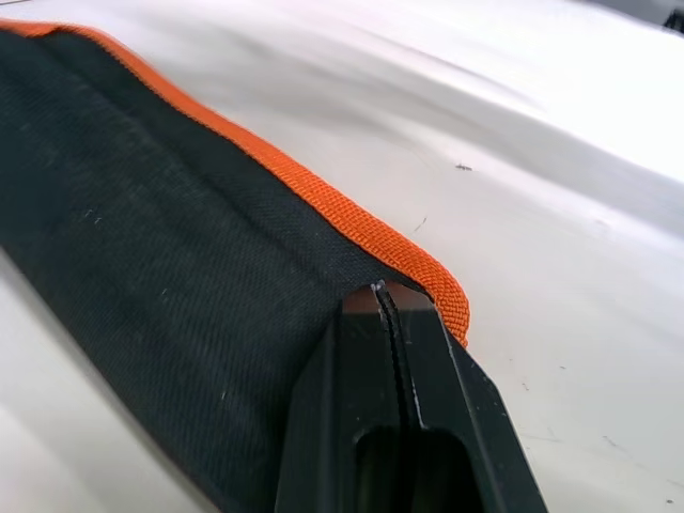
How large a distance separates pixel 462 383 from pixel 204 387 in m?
0.049

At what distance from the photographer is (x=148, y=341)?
87 millimetres

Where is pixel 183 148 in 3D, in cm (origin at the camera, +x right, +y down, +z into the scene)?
(-4.7, -3.1, 12.3)

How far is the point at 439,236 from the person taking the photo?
147 millimetres

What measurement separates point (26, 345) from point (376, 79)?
7.87 inches

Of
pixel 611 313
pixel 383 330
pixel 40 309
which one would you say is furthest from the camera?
pixel 611 313

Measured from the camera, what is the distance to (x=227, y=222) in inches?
4.24

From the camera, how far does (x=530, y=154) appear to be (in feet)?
0.676

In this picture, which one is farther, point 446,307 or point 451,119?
point 451,119

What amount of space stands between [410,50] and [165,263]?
0.785ft

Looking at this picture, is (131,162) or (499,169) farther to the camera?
(499,169)

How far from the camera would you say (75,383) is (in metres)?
0.085

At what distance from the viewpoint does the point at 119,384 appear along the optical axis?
8.3cm

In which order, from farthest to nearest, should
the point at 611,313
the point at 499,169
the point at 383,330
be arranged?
the point at 499,169 → the point at 611,313 → the point at 383,330

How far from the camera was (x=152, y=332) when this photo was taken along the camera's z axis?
88 mm

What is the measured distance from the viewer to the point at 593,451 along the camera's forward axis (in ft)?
0.332

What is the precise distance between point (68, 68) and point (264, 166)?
0.083 meters

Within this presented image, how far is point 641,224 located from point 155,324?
7.77 inches

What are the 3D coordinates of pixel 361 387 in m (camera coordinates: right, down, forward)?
(0.003, 0.019, 0.061)

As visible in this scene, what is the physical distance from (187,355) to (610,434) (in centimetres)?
10.5

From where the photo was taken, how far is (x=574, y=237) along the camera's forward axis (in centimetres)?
16.8

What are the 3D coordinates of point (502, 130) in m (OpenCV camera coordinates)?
(0.083, -0.065, 0.218)

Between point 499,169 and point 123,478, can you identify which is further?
point 499,169
